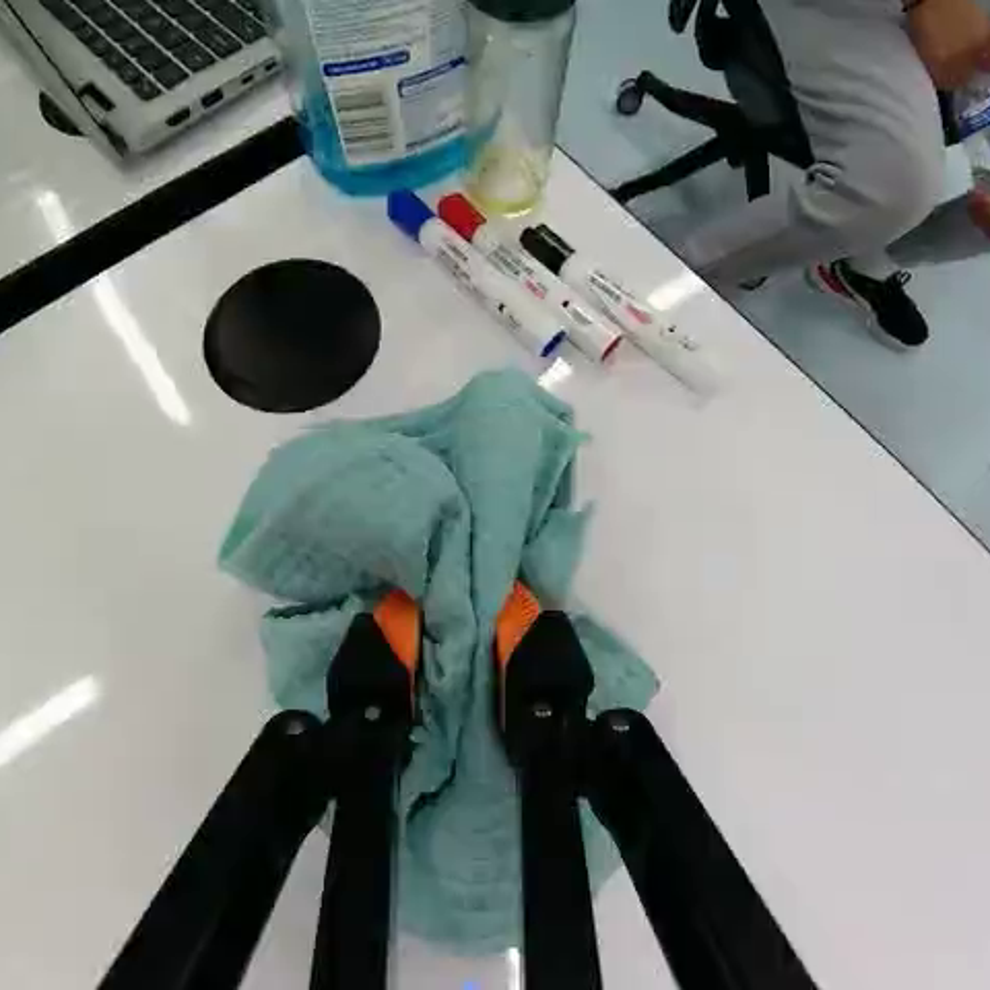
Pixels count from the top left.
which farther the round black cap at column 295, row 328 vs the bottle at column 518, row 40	the round black cap
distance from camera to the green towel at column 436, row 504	5.1 in
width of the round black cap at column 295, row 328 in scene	3.5 in
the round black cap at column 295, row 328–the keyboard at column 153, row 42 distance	8.1 in
